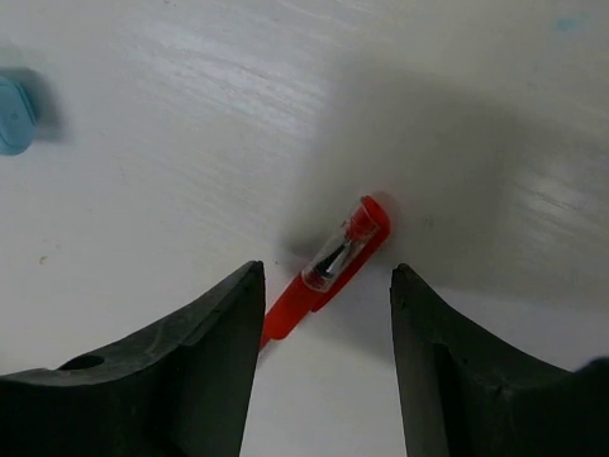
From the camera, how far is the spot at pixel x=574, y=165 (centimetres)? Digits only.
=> 11.3
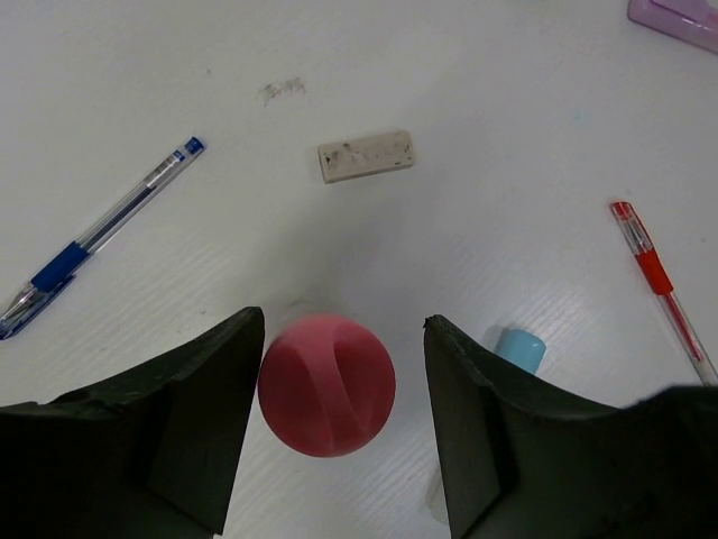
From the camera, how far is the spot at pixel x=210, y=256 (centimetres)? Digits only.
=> 24.4
